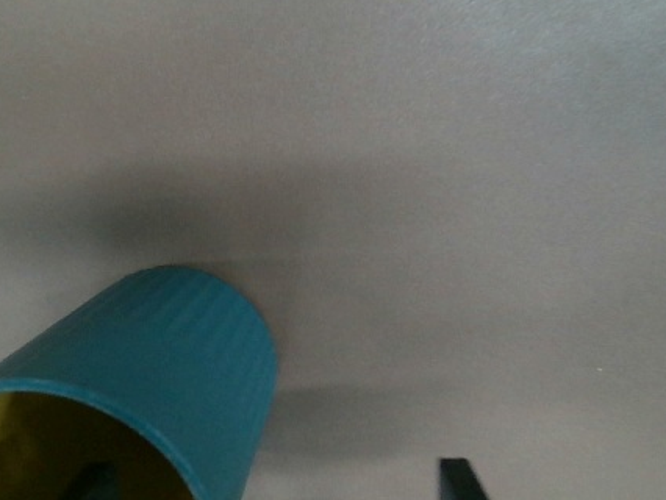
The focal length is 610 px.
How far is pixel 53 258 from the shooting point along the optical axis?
222 millimetres

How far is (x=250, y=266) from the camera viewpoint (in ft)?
0.709

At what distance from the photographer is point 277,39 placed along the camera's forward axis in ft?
0.647

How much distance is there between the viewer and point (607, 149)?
198 millimetres

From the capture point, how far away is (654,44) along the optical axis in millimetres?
189

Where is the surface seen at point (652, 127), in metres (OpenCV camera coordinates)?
(0.102, -0.039, 0.195)

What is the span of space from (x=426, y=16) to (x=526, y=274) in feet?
0.302

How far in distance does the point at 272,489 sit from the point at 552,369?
11.8 cm

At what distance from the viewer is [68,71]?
0.205 m

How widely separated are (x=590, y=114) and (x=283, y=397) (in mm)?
146

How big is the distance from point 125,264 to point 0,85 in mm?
76

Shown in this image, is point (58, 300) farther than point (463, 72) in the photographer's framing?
Yes

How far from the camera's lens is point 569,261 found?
208 millimetres

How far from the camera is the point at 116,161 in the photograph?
8.33 inches

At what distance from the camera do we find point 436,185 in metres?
0.205

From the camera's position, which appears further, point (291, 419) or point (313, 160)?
point (291, 419)

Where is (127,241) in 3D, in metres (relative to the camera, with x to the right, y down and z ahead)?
(-0.074, -0.003, 0.217)

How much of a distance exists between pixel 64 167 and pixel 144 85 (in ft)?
0.140

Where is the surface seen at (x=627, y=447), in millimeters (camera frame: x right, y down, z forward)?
(107, 72, 220)

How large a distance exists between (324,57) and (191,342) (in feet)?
0.330

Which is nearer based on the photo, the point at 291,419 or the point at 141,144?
the point at 141,144
